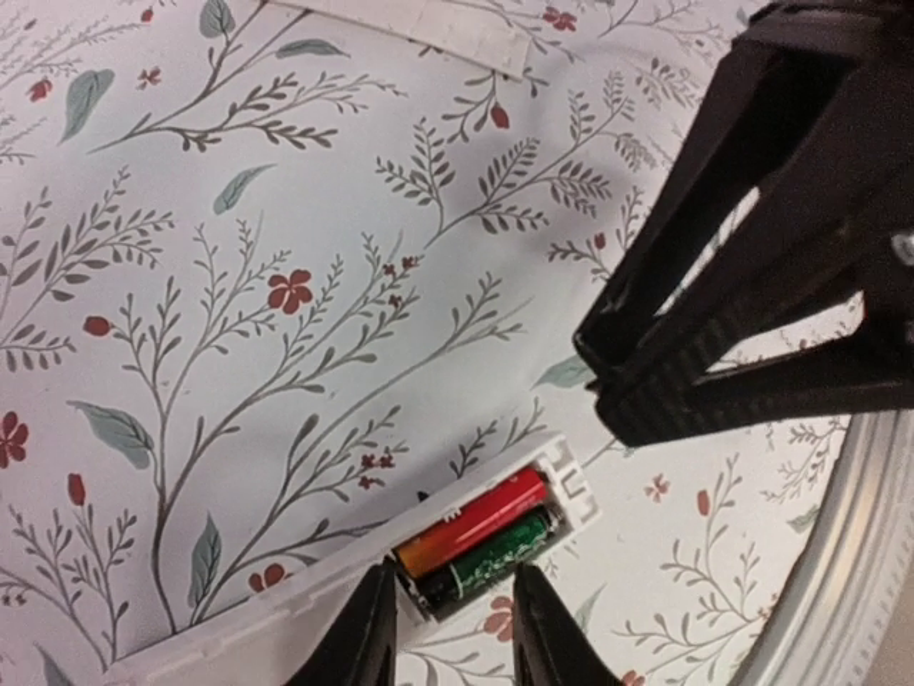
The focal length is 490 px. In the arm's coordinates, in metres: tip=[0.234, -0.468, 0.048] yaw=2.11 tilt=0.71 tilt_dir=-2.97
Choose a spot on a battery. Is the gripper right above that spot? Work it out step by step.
Battery: pixel (516, 543)
Going straight down, the gripper lands at: (429, 560)
Offset right in the picture ≈ 0.023 m
Offset up in the picture ≈ 0.002 m
Picture right, in the arm's axes = (cos(yaw), sin(yaw)) = (cos(2.11), sin(2.11)) = (-0.513, 0.858)
Picture up, in the arm's axes = (-sin(yaw), cos(yaw)) = (-0.858, -0.513)
Move = offset right · picture right + offset up · picture up = 0.023 · (-0.513, 0.858) + 0.002 · (-0.858, -0.513) = (-0.014, 0.019) m
New position = tip + move = (0.234, -0.468) + (-0.014, 0.019) = (0.220, -0.449) m
Length of the move = √((-0.014)² + 0.019²) = 0.024 m
Lined up (within 0.02 m)? 0.024 ≥ 0.02, so no
